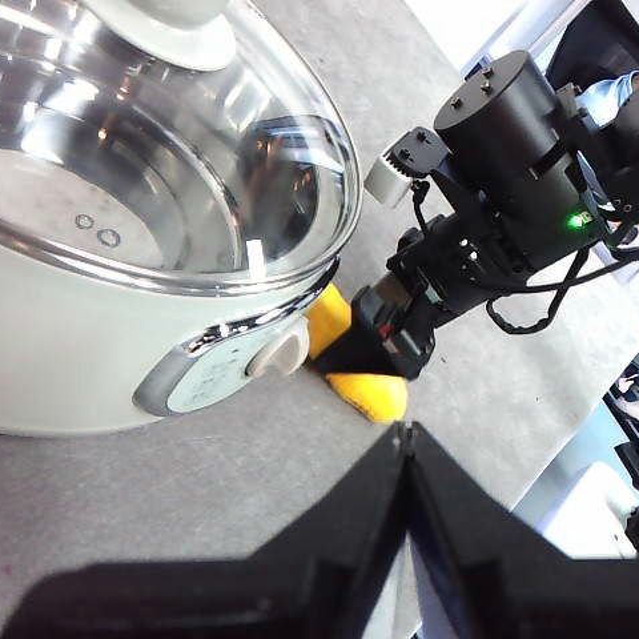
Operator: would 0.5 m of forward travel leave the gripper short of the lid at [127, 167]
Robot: No.
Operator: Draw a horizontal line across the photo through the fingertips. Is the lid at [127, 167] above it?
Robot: Yes.
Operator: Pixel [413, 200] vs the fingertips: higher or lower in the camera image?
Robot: Higher.
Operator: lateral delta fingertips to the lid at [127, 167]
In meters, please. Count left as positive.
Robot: 0.168
